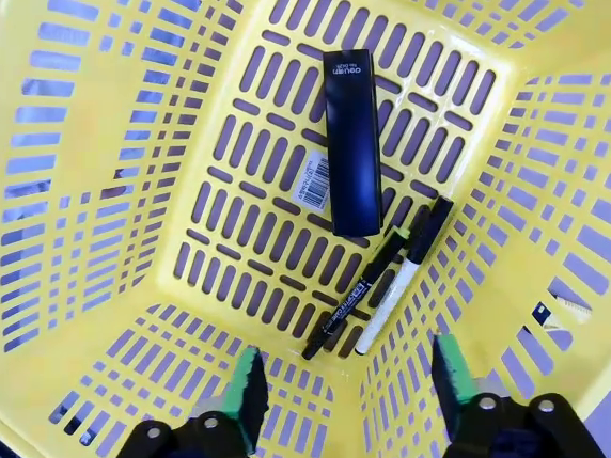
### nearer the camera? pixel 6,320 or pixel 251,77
Pixel 6,320, it seems.

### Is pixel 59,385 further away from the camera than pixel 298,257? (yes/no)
no

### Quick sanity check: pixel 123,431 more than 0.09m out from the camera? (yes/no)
yes

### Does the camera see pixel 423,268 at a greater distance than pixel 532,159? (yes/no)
yes

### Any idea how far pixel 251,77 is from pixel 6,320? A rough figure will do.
Best guess: 0.22m.

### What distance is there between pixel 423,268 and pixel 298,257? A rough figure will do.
My estimate is 0.09m.

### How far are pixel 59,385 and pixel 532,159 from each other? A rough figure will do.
It comes to 0.31m.

